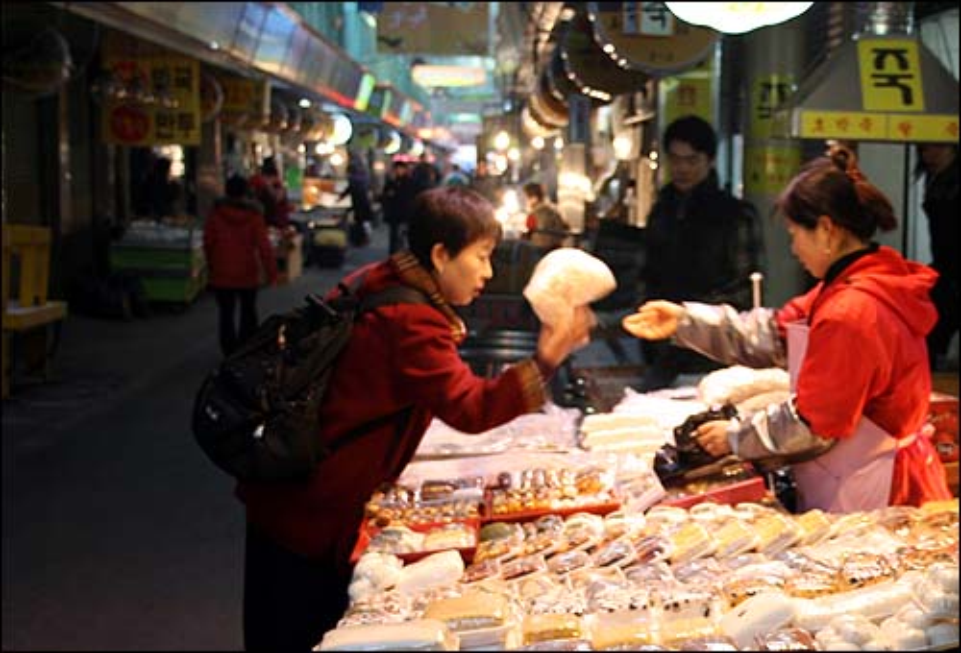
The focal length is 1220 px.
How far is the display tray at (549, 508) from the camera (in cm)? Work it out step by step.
Edge pixels: (478, 513), (619, 507)
Actual size ≈ 35.5 cm
Size in pixels = sqrt((619 - 478)^2 + (513 - 507)^2) = 141 px
Distance from the camera = focal length * actual size / size in pixels = 1220 * 35.5 / 141 = 307.2 cm
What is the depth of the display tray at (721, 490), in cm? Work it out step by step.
Edge pixels: (661, 499), (768, 490)
Actual size ≈ 27.1 cm
Size in pixels = sqrt((768 - 661)^2 + (499 - 490)^2) = 107 px
Distance from the camera = focal length * actual size / size in pixels = 1220 * 27.1 / 107 = 309.0 cm
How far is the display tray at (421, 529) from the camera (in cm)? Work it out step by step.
Edge pixels: (356, 542), (477, 541)
Actual size ≈ 29.6 cm
Size in pixels = sqrt((477 - 356)^2 + (542 - 541)^2) = 121 px
Distance from the camera = focal length * actual size / size in pixels = 1220 * 29.6 / 121 = 298.4 cm
